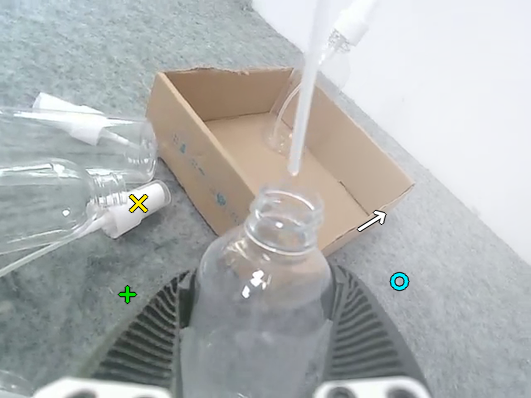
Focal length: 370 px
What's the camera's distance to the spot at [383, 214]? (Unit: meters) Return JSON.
{"estimate_m": 0.328}
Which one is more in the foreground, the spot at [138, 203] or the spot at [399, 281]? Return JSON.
{"estimate": "spot at [138, 203]"}
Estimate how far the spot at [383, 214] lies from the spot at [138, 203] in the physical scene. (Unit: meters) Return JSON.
{"estimate_m": 0.205}
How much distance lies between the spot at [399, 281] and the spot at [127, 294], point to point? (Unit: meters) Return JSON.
{"estimate_m": 0.229}
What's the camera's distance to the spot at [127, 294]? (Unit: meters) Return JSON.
{"estimate_m": 0.211}
